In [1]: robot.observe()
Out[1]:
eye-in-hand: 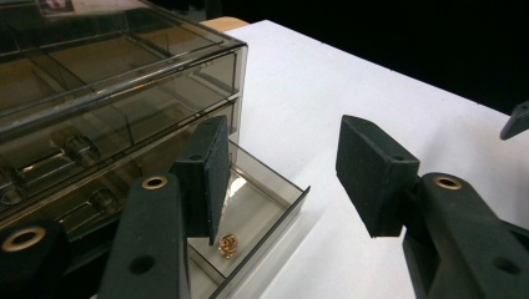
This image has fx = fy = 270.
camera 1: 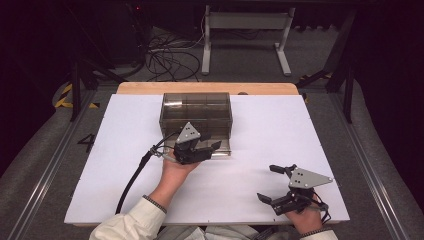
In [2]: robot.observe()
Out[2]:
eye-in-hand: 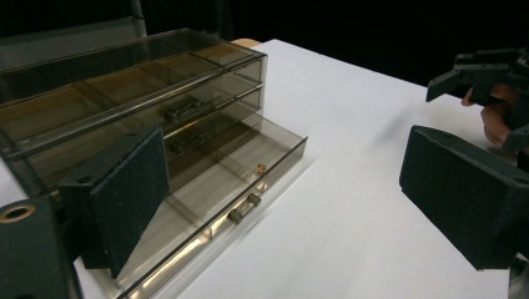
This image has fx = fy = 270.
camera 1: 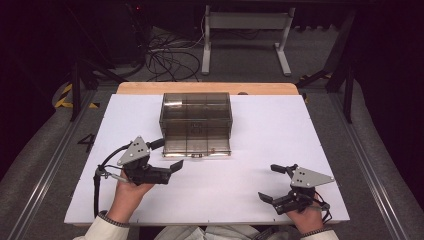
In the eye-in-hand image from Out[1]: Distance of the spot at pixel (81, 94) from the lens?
Roughly 107 mm.
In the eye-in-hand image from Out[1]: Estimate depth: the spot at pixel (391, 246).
Roughly 195 mm.
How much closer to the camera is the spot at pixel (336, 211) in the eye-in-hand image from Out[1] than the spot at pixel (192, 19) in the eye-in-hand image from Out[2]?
1530 mm.
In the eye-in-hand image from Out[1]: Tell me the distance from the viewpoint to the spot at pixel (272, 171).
Roughly 191 mm.
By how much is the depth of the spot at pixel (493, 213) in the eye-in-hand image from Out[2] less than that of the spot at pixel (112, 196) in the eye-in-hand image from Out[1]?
70 mm.
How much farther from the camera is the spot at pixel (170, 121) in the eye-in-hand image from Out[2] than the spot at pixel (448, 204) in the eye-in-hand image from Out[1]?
160 mm.
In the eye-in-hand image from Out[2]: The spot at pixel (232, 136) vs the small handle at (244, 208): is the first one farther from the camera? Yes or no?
Yes.
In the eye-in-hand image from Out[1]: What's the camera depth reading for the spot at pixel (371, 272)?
Roughly 178 mm.
